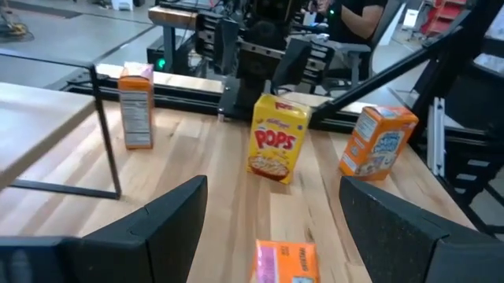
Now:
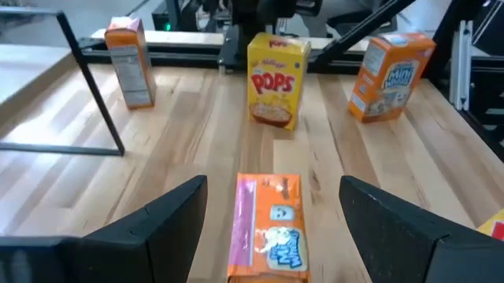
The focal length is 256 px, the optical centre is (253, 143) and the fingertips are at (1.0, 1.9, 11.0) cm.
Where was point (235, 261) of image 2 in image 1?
out of view
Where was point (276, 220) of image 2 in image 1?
out of view
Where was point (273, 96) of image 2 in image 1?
[273, 151]
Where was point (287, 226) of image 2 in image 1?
out of view
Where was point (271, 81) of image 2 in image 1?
[273, 138]
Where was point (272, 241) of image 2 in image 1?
out of view
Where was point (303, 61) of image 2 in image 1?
[305, 124]
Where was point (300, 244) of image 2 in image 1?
out of view
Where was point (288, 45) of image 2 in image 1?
[293, 108]
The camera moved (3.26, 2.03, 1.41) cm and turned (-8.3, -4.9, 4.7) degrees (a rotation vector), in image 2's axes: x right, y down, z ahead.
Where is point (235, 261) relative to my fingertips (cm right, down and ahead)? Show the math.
In image 1: out of view, so can't triangulate
Estimated depth: about 12.7 cm
Right of the camera = (x - centre x) * depth / focal length = (235 - 253) * 12.7 / 256 = -0.9 cm
Down from the camera = (y - centre y) * depth / focal length = (261 - 143) * 12.7 / 256 = 5.9 cm
From the fingertips = (right, down, depth) - fingertips = (-0.9, 5.9, 12.7) - (1.0, 1.9, 11.0) = (-1.9, 4.0, 1.7) cm
Between the fingers? no
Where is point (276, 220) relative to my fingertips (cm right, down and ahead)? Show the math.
In image 1: out of view, so can't triangulate
Estimated depth: about 14.3 cm
Right of the camera = (x - centre x) * depth / focal length = (276 - 253) * 14.3 / 256 = 1.3 cm
Down from the camera = (y - centre y) * depth / focal length = (220 - 143) * 14.3 / 256 = 4.3 cm
From the fingertips = (right, down, depth) - fingertips = (1.3, 4.3, 14.3) - (1.0, 1.9, 11.0) = (0.3, 2.4, 3.3) cm
Between the fingers? no
